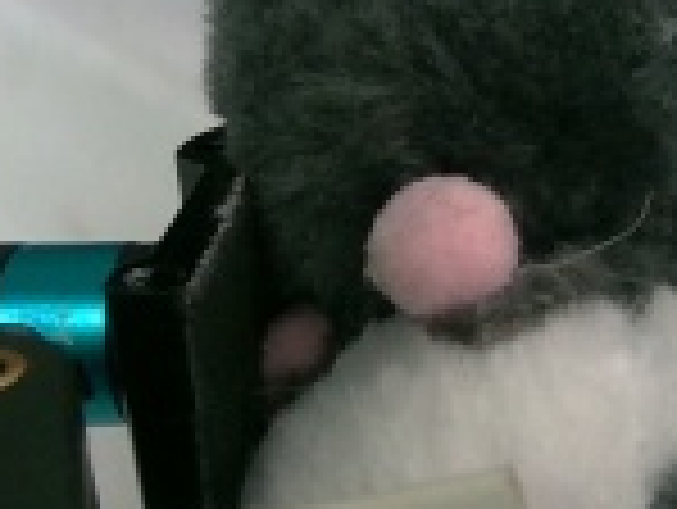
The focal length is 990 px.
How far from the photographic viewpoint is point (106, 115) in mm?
196

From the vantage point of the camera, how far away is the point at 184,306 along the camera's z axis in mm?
81

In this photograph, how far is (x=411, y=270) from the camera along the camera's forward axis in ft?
0.279

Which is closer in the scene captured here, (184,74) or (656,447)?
(656,447)

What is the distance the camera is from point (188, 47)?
0.203 metres

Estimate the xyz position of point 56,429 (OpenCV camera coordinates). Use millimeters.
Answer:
(-19, 12, 69)

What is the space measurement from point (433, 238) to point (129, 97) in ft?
0.417

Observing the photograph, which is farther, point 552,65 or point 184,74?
point 184,74

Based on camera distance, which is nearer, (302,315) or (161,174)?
(302,315)

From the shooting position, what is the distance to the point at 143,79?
0.200 meters

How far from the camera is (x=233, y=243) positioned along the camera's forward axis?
0.299ft

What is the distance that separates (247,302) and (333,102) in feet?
0.066

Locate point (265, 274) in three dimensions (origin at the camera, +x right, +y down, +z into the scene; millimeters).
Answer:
(-7, 2, 99)

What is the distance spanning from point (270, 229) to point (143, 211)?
9.4 cm

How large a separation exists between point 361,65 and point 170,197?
105mm

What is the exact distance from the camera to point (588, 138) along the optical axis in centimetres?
8.5

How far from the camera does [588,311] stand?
8.4 centimetres
